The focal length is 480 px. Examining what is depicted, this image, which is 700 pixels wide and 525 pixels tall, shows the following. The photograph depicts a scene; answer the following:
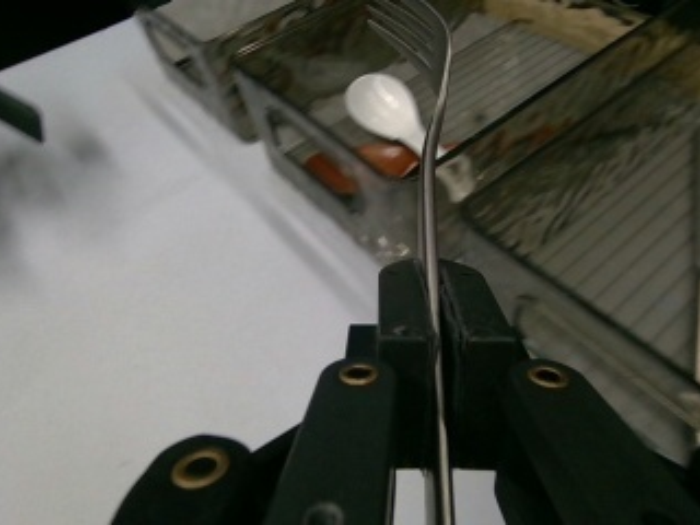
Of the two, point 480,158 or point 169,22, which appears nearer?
point 480,158

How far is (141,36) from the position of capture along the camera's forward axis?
0.496 meters

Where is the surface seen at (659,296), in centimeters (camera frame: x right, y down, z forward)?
(14.7, 1.6, 21.6)

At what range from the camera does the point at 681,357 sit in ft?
0.646

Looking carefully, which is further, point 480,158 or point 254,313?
point 254,313

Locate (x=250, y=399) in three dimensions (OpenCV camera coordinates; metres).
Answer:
(-0.046, 0.064, 0.225)

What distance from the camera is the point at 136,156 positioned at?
36.4cm

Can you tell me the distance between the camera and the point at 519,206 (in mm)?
200

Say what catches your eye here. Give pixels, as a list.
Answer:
- fork (429, 165)

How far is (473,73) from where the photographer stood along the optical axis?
1.163 ft

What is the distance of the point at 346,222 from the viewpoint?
0.853ft

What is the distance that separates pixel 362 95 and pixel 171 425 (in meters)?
0.234

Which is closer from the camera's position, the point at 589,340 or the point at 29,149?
the point at 589,340

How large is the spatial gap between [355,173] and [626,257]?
0.144 metres

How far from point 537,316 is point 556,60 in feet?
0.875

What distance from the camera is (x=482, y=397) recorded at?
0.240ft

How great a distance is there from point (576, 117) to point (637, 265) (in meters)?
0.082

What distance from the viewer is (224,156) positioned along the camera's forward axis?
344 mm
